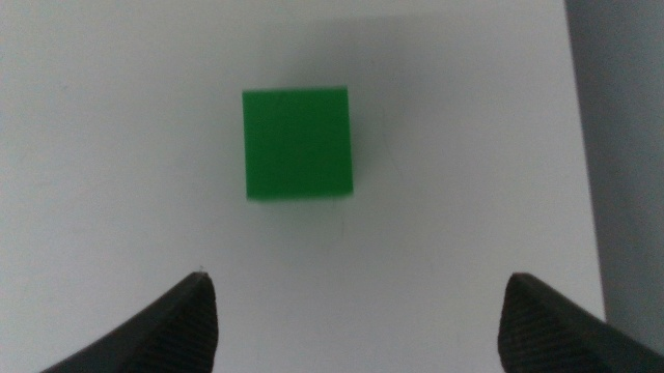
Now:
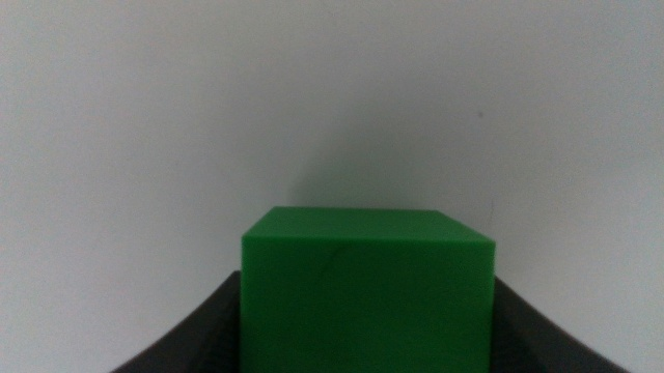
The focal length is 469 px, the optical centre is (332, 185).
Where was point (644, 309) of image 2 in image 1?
[491, 173]
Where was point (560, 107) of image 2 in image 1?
[431, 60]
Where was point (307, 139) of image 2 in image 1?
[290, 83]
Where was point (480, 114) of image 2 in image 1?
[387, 66]
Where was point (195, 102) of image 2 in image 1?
[226, 64]
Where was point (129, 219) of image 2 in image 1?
[189, 131]
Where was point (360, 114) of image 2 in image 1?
[320, 68]
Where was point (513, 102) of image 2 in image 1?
[404, 58]
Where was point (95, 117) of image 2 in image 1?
[170, 74]
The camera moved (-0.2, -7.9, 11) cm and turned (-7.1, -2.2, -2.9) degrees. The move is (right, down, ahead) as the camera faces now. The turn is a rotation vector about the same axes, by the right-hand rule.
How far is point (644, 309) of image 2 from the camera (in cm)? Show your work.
Match in image 1: (491, 173)
Lens distortion: small
With the camera's turn undone = (491, 173) rotated by (7.1, 2.2, 2.9) degrees = (515, 123)
Parallax in y = 123 - 309 = -186 px
Pixels from centre = 123 - 185 = -62 px
Depth = (focal length × move down - pixels from centre × move ahead) / parallax = (469 × (-7.9) - (-62) × 11) / (-186) = (-3705.1 - (-682)) / (-186) = -3023.1 / (-186) = 16.3 cm
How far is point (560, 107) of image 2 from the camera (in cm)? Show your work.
Match in image 1: (431, 60)
Lens distortion: small
With the camera's turn undone = (431, 60) rotated by (7.1, 2.2, 2.9) degrees = (463, 0)
Parallax in y = 0 - 107 = -107 px
Pixels from centre = 0 - 185 = -185 px
Depth = (focal length × move down - pixels from centre × move ahead) / parallax = (469 × (-7.9) - (-185) × 11) / (-107) = (-3705.1 - (-2035)) / (-107) = -1670.1 / (-107) = 15.6 cm
